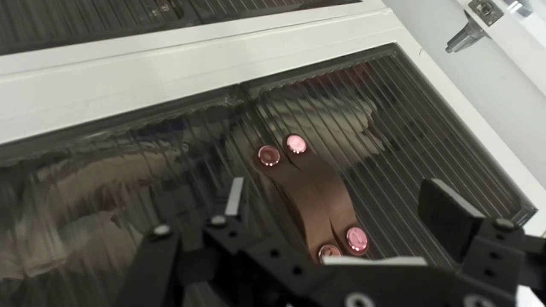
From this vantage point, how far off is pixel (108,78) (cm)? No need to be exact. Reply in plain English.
Along the camera's viewing axis, pixel (108,78) is 22 centimetres out.

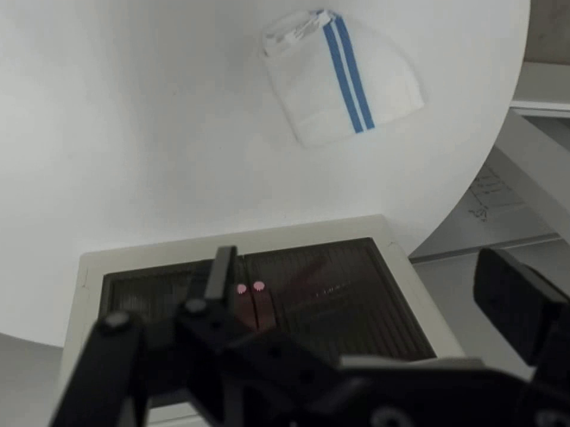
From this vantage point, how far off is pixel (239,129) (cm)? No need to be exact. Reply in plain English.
Along the camera's viewing axis, pixel (239,129) is 55 centimetres out.

